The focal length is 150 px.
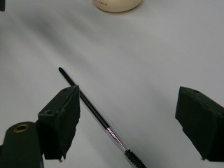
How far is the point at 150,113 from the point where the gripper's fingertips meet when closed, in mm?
75

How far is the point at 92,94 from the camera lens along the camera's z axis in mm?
194

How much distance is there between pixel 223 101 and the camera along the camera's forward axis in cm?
17.3

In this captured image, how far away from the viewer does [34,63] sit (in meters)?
0.232

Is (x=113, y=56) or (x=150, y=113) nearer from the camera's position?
(x=150, y=113)

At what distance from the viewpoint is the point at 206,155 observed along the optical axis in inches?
2.83

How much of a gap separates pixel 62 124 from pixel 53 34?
235 millimetres

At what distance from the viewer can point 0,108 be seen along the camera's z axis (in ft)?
0.639

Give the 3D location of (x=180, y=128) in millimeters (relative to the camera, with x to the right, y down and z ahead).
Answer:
(74, 47, 161)

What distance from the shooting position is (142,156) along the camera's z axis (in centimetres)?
15.0

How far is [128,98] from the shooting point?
0.186 metres

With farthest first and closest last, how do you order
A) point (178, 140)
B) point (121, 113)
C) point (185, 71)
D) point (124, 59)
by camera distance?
point (124, 59) > point (185, 71) > point (121, 113) > point (178, 140)

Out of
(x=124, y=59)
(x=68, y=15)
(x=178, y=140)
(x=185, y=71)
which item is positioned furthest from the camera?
(x=68, y=15)

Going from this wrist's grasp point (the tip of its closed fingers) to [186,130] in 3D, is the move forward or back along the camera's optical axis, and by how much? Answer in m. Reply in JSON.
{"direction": "back", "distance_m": 0.025}

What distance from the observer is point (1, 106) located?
19.6 cm

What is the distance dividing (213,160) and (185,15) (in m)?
0.263

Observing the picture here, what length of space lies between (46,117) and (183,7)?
308mm

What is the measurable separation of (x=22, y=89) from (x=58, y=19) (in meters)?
0.153

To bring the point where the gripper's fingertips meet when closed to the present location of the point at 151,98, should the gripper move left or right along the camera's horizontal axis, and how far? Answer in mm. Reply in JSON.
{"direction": "right", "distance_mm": 38}

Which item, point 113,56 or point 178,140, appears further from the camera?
point 113,56

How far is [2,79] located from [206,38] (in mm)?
310

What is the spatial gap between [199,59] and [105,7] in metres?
0.179

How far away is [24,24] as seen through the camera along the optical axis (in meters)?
0.290

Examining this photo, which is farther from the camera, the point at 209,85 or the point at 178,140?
the point at 209,85

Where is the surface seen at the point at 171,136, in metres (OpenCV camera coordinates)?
(0.062, 0.055, 0.157)

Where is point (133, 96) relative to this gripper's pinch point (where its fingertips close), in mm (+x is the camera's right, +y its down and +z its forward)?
(16, 9, 75)

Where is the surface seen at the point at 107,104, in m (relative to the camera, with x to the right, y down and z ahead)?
(-0.005, 0.025, 0.185)
